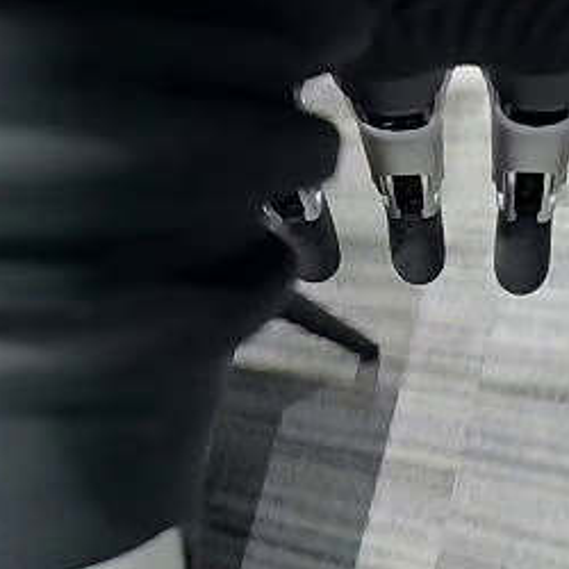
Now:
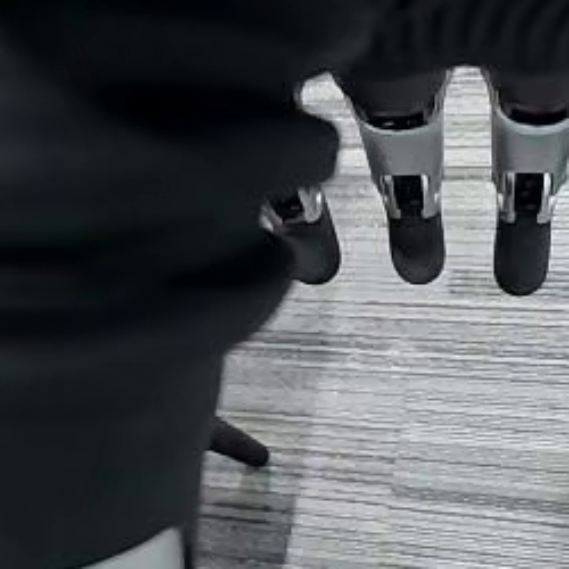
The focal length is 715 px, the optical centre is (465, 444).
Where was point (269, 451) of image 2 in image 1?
[379, 347]
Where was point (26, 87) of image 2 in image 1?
on the gripper
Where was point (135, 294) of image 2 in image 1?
on the gripper
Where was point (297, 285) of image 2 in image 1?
hidden
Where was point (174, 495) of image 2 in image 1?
on the gripper
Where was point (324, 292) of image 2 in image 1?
hidden
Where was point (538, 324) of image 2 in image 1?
out of view
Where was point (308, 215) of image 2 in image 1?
on the gripper
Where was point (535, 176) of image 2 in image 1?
on the gripper
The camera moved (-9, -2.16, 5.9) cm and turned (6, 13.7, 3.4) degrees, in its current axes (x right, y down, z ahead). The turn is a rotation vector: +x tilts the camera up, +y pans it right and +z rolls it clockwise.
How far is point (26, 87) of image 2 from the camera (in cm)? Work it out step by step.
In image 1: it moves with the camera, so can't triangulate
Depth by eye ≈ 4.6 cm
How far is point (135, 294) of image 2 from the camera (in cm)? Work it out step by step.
In image 1: it moves with the camera, so can't triangulate
Depth by eye ≈ 5.7 cm
